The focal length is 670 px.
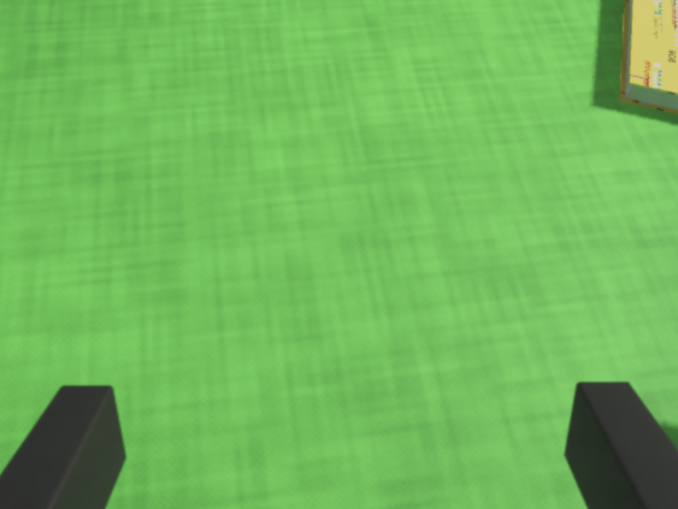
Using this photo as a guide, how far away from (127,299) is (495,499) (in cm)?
12.2

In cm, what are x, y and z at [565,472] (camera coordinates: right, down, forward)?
(6.3, 6.0, 18.6)

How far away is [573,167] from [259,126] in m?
0.115

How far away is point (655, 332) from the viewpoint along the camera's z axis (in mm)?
210

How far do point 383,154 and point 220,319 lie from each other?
0.278ft

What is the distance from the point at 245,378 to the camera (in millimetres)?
194

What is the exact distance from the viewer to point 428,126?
0.816 feet

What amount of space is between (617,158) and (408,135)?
0.253 feet

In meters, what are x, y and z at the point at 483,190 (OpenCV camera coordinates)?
(0.051, -0.022, 0.235)

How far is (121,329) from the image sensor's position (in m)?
0.200

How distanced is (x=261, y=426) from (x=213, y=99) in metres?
0.125

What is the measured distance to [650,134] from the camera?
0.832 ft

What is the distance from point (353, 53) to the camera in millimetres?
266

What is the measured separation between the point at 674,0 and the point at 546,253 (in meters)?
0.140

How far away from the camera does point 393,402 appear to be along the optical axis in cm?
19.3

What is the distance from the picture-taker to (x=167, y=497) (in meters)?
0.176

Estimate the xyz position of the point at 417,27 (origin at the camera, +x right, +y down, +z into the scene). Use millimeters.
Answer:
(32, -94, 277)

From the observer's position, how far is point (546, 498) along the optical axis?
182mm
